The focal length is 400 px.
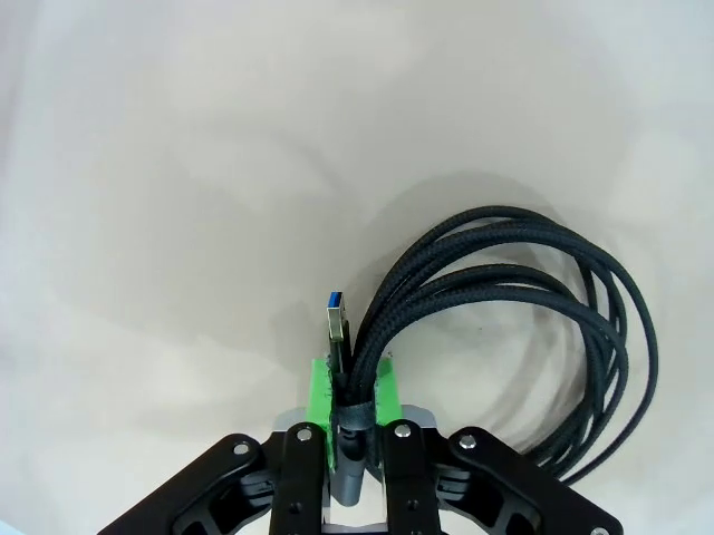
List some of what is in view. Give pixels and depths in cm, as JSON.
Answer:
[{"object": "blue-tipped plug", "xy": [337, 321], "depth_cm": 14.2}, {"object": "round coil", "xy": [524, 336], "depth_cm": 16.8}]

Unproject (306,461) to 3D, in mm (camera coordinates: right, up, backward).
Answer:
(-12, -47, -92)

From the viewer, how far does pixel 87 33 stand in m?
0.119

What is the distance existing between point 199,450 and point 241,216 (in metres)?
0.117

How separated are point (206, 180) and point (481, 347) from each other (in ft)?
0.431

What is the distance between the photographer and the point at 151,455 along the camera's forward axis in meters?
0.174

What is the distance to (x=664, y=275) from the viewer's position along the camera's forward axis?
0.166 m

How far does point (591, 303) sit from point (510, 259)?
4.8 centimetres

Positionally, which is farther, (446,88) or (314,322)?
(314,322)

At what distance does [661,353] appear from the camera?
0.588ft

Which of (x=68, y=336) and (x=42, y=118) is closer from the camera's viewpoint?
(x=42, y=118)

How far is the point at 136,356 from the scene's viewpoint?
15.9cm

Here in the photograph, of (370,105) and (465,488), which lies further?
(370,105)

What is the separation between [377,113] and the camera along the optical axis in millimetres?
138

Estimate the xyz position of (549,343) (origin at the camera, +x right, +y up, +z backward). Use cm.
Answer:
(8.9, -3.2, -17.0)

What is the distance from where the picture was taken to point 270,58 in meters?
0.130

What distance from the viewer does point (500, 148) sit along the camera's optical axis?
0.145 meters

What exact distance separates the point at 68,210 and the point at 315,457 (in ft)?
0.462
